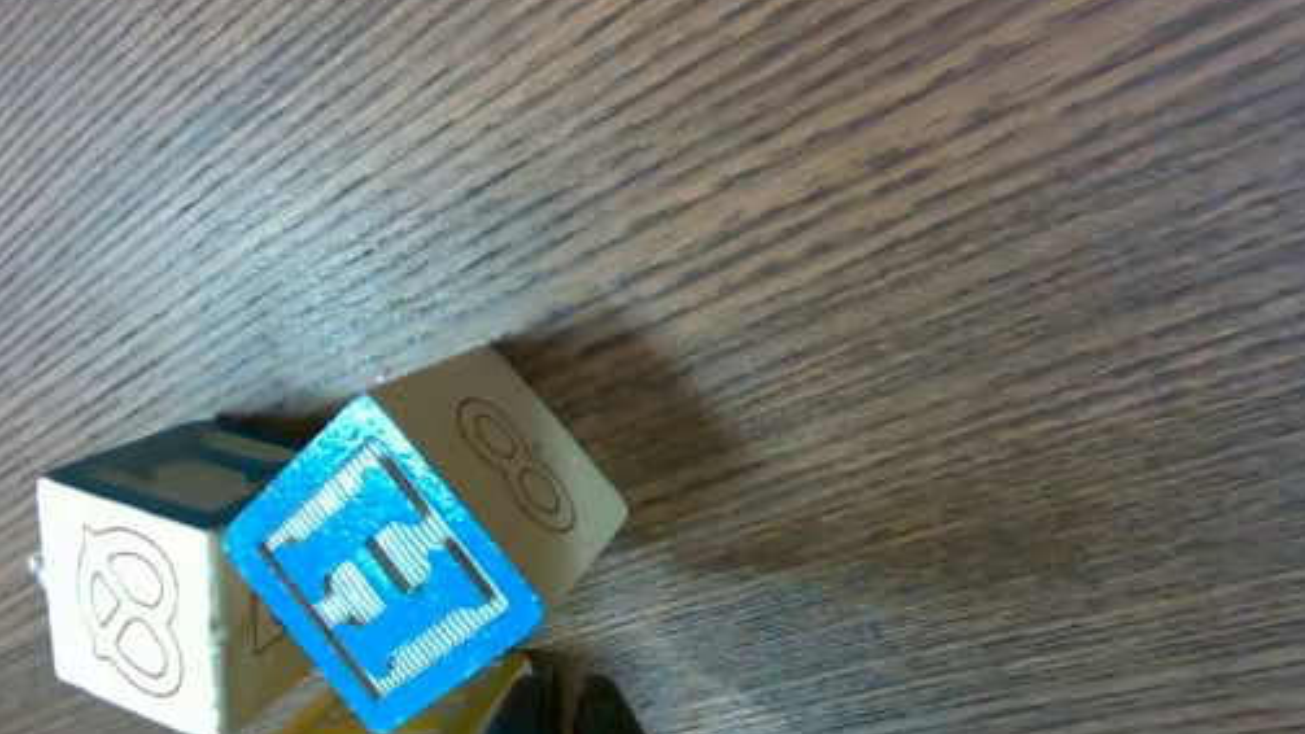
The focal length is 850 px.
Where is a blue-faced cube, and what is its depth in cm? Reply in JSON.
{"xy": [426, 532], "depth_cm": 8.7}
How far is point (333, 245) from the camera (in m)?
0.12
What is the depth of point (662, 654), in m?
0.11
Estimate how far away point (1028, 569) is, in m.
0.09
